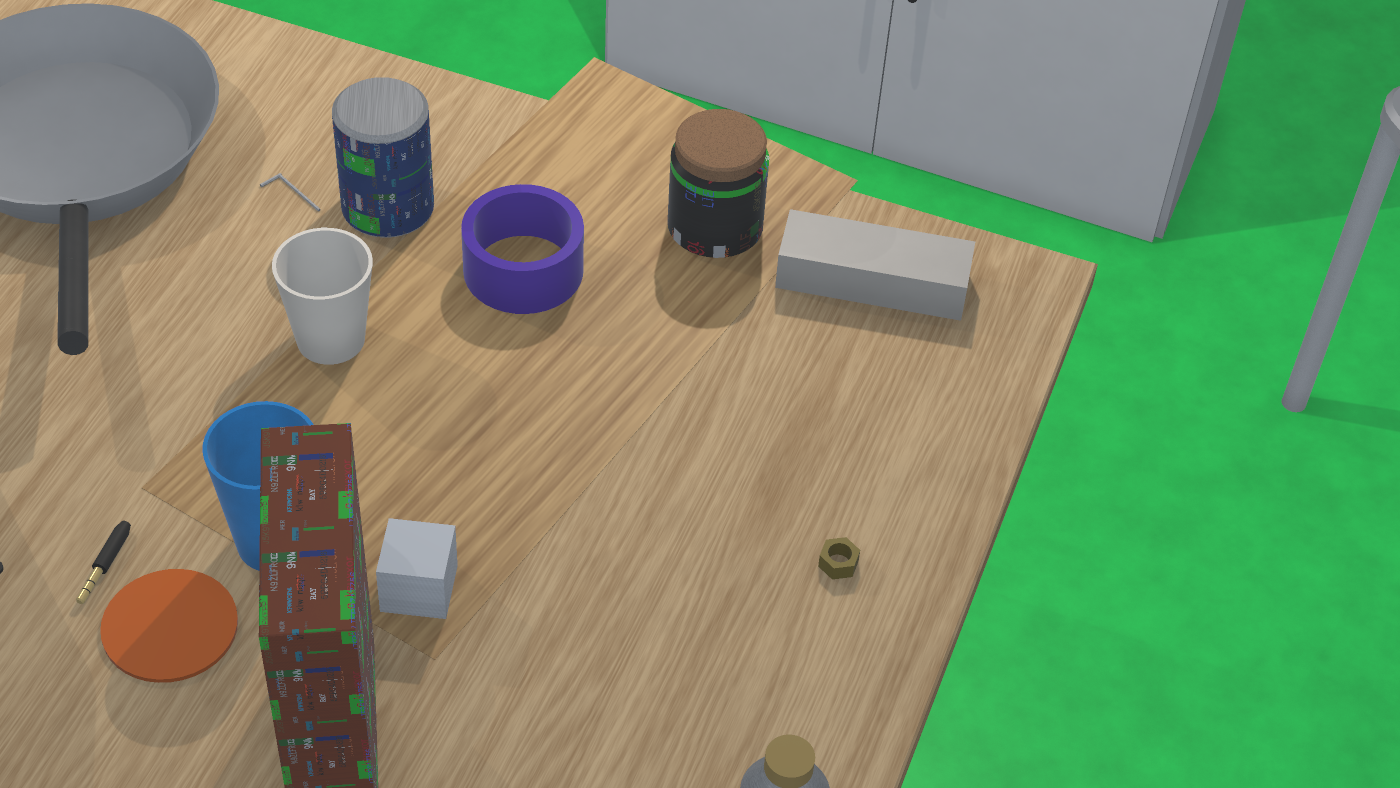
What's the distance to the cup at pixel x=319, y=276 from the camera position, in cm? Approx. 175 cm
From this vantage point, how far off is the point at x=90, y=479, in cm? Approx. 167 cm
If you measured straight from the coaster at pixel x=169, y=625 to the point at x=82, y=182 with a ruler, what would you get, in cm? Approx. 45 cm
how far between the block at pixel x=874, y=264 and the point at x=17, y=62
(in cm) Approx. 74 cm
